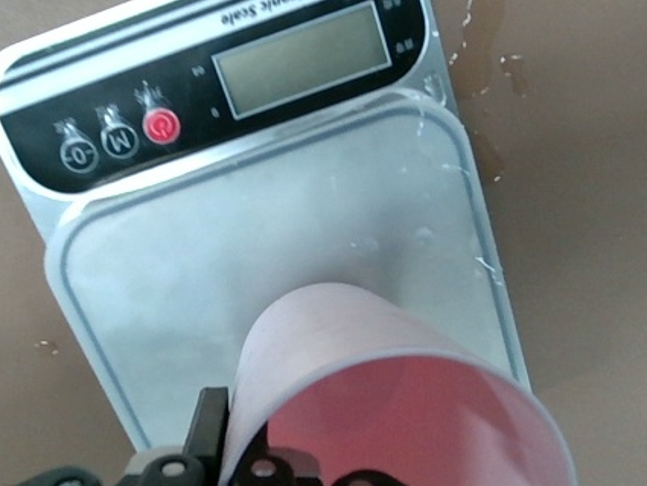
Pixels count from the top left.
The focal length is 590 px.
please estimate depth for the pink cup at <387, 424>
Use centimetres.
20.8
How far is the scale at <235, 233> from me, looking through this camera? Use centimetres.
19.1
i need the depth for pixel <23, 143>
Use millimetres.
183
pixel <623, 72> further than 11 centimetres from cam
Yes.
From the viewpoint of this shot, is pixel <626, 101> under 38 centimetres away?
Yes.
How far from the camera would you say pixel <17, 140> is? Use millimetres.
183
